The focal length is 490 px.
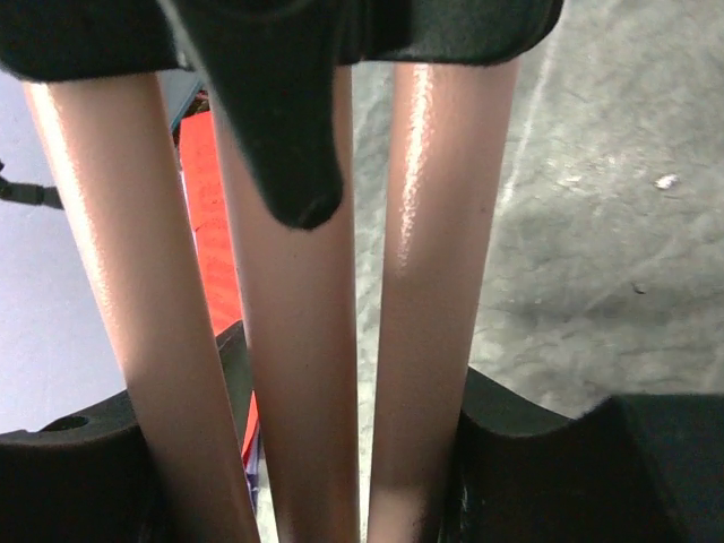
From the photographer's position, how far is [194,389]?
68mm

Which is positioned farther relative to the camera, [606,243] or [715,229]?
[606,243]

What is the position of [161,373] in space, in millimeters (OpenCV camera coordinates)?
(-27, 14, 65)

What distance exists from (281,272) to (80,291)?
2.425ft

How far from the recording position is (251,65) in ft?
0.15

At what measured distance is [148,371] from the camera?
6.5 cm

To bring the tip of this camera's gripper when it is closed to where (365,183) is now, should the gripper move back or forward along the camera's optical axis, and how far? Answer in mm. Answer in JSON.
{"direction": "forward", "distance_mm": 90}

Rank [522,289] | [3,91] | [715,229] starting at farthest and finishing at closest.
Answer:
[3,91], [522,289], [715,229]

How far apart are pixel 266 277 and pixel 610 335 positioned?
4.18 inches

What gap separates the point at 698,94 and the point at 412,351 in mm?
102

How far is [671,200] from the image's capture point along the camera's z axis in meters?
0.12

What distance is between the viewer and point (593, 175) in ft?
0.46

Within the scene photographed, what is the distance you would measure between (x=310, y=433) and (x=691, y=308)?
111 millimetres

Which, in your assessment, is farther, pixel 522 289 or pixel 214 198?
pixel 214 198

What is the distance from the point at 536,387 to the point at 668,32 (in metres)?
0.10

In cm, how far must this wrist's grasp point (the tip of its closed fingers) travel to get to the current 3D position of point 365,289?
8.7

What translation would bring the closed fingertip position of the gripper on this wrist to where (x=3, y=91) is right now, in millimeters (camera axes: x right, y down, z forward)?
(-483, -266, 504)

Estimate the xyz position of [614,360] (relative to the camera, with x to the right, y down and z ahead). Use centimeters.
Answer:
(6.7, 2.3, 13.1)

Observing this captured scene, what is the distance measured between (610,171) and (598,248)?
0.069 ft

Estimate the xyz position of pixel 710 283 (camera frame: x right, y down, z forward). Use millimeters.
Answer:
(79, 3, 112)

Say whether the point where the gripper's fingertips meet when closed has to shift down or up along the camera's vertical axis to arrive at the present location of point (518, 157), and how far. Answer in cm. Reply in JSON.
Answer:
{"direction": "up", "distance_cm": 5.5}

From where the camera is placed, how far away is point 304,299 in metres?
0.06

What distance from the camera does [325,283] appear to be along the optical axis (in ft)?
0.21

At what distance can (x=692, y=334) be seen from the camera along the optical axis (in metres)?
0.12

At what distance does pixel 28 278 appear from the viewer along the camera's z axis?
2.152ft

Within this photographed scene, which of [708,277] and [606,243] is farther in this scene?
[606,243]

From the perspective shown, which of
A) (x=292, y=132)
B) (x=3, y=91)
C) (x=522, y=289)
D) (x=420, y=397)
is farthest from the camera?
(x=3, y=91)
